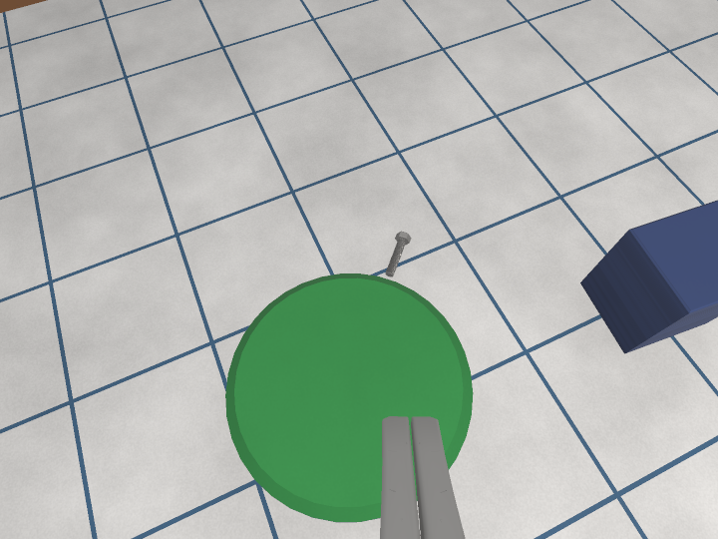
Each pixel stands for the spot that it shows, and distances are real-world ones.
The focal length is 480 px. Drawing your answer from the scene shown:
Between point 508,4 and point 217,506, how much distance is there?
322 mm

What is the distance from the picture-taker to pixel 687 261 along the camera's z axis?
0.167 m

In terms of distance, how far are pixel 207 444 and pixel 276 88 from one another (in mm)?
194

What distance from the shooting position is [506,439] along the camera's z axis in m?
0.185

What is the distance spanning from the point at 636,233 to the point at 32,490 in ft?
0.798

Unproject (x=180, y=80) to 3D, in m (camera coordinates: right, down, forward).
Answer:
(-0.104, -0.110, 0.278)

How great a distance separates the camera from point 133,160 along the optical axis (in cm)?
25.2

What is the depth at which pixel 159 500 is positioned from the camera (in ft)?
0.582

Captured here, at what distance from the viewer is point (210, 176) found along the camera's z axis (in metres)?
0.246

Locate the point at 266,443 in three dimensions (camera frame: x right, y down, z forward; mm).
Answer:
(-29, 56, 152)

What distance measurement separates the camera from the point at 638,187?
9.36 inches

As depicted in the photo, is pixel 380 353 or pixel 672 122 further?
pixel 672 122

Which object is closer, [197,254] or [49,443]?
[49,443]

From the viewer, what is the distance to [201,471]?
18.2 centimetres

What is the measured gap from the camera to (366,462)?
14.9 cm

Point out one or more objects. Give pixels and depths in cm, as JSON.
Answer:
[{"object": "bolt", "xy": [397, 253], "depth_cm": 21.8}, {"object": "block", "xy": [659, 278], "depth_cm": 16.6}, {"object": "can", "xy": [342, 390], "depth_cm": 16.0}]

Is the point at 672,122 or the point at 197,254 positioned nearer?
the point at 197,254

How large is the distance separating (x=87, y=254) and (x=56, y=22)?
0.181m
